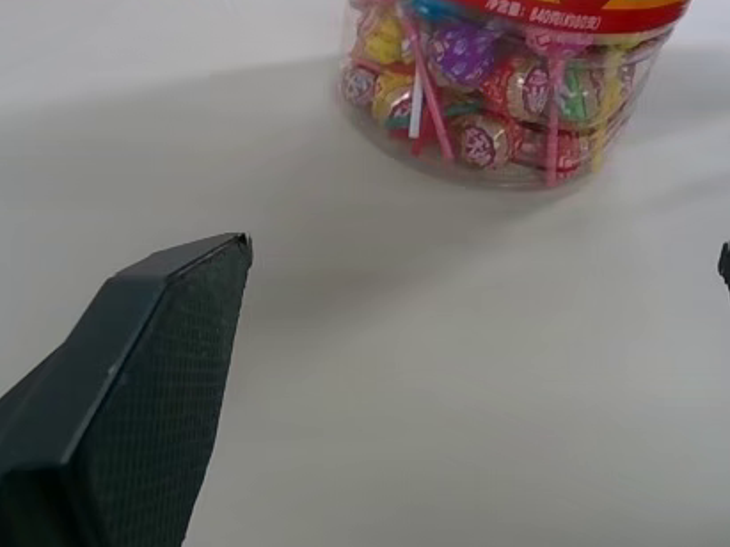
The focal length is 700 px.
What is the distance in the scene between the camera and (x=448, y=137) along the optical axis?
24.2cm

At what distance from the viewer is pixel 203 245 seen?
0.311ft

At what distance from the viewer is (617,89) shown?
0.769 ft

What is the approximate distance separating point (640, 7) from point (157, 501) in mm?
191

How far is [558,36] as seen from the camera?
20.1 centimetres

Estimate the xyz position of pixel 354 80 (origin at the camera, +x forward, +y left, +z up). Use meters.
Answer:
(0.265, 0.004, 0.074)

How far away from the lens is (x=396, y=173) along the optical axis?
0.269 meters

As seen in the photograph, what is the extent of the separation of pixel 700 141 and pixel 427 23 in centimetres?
16.4

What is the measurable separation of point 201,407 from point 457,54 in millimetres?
164

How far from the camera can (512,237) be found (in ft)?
0.839

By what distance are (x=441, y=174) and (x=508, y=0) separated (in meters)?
0.078

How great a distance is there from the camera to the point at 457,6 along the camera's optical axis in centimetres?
20.3

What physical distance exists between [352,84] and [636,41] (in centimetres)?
10.7

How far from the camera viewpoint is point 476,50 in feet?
0.698

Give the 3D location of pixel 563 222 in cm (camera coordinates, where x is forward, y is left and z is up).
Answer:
(26.4, -7.6, 2.0)

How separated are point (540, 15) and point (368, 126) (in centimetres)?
9.0

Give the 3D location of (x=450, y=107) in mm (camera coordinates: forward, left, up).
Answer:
(234, -29, 57)

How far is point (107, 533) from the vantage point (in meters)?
0.065
